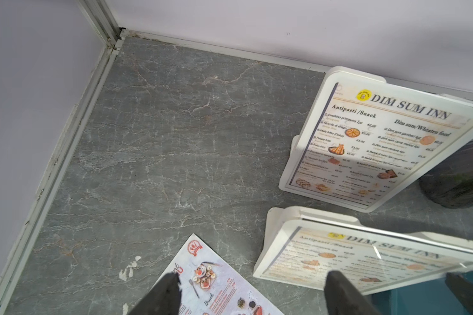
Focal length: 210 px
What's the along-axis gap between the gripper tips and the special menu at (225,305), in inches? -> 5.4
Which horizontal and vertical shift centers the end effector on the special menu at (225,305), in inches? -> left: 1.4, down: 9.4
